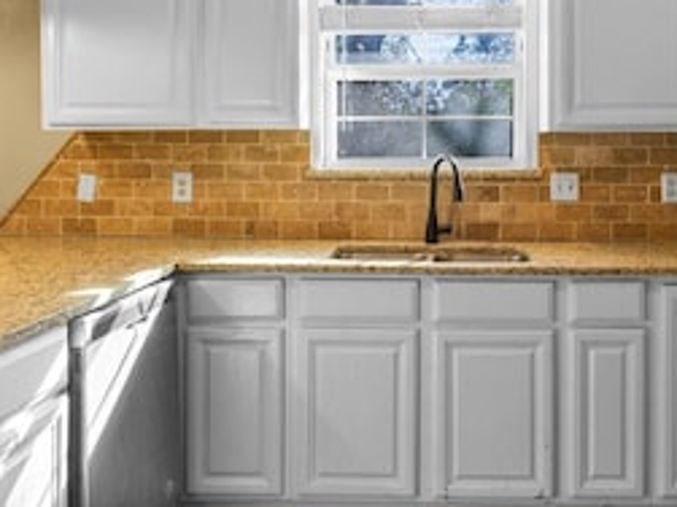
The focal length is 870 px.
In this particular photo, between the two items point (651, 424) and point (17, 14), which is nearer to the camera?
point (651, 424)

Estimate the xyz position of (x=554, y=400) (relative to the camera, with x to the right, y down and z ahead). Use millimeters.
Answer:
(713, 475, 2866)

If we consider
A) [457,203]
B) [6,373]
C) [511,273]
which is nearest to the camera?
[6,373]

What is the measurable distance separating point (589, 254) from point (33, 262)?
1.86m

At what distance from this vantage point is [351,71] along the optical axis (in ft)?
11.8

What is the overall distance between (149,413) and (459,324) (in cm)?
99

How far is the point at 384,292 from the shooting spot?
2.90 meters

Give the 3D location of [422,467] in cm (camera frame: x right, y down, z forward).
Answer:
(29, 70, 295)

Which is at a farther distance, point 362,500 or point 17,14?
point 17,14

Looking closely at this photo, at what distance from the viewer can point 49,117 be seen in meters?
3.34

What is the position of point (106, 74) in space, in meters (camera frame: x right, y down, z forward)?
(-0.85, -0.67, 3.29)

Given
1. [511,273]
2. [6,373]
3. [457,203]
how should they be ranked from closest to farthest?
1. [6,373]
2. [511,273]
3. [457,203]

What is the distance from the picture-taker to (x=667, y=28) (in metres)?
2.99

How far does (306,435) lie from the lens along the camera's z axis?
300 cm

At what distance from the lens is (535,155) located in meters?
3.49

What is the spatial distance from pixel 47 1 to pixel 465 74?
5.34 feet

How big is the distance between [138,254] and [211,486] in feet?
2.66

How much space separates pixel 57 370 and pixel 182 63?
4.80 feet

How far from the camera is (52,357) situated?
2.12 metres

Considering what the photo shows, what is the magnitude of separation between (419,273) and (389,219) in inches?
27.0

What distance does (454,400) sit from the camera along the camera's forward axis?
2907 millimetres

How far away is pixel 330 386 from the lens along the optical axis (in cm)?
296
